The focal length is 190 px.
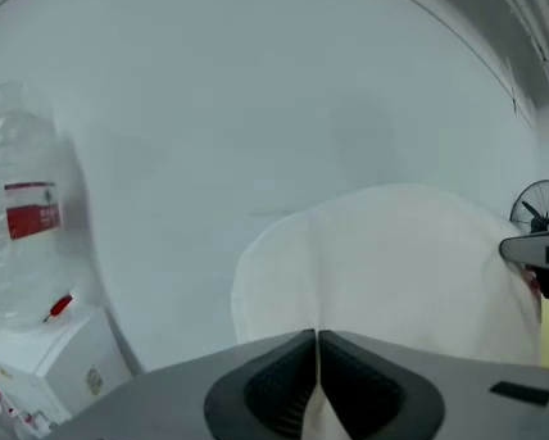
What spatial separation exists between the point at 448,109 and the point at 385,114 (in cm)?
44.1

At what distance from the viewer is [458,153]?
0.650m

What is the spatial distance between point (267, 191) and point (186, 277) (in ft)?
1.036

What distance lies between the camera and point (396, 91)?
555mm

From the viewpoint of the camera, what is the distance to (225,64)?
1.503ft

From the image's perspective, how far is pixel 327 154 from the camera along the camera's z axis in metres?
0.539

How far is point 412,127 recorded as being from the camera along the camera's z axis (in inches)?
23.01

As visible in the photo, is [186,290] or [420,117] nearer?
[186,290]

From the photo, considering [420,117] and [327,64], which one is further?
[420,117]

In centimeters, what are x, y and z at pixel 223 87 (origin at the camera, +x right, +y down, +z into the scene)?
(-14.5, -34.6, 46.7)

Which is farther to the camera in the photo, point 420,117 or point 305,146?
point 420,117

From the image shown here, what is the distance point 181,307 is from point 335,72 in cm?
83.2

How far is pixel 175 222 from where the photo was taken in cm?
48.7

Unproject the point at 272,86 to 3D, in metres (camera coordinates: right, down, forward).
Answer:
(-0.018, -0.369, 0.488)

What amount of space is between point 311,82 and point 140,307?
802mm

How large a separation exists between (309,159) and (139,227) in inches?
19.20

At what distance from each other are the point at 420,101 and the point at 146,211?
1008 mm

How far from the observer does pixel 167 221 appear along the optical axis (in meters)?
0.482

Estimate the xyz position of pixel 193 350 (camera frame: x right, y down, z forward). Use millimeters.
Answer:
(-266, 393, 521)

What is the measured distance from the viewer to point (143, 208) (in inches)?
18.39

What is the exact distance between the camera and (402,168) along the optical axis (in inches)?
23.39
